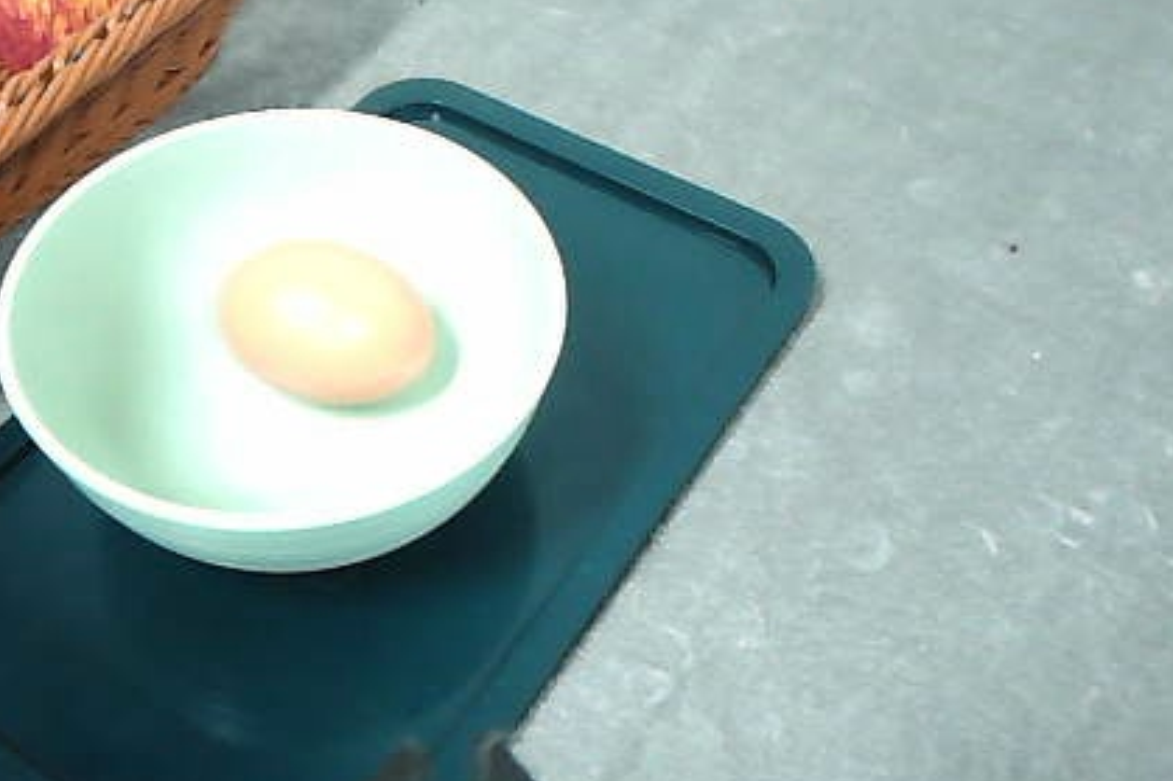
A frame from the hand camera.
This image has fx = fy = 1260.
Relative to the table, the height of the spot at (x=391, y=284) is 3.4 cm.
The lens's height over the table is 28.6 cm.
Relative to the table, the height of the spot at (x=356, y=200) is 4.4 cm.
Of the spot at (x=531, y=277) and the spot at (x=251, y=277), the spot at (x=251, y=277) is lower.
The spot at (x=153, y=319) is 2.9 cm above the table.
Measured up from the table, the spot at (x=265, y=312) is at 3.0 cm.
